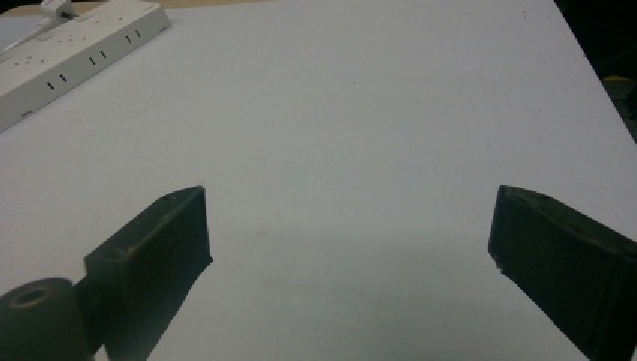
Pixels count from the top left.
1. Give me the depth of point (126, 81).
0.299 meters.
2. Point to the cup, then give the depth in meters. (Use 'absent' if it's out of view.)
absent
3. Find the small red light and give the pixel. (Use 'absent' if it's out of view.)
absent
4. Where in the image do you see the strip, and how far from the camera (in meters)? (Use 'absent' if it's out of view.)
(75, 53), 0.298 meters
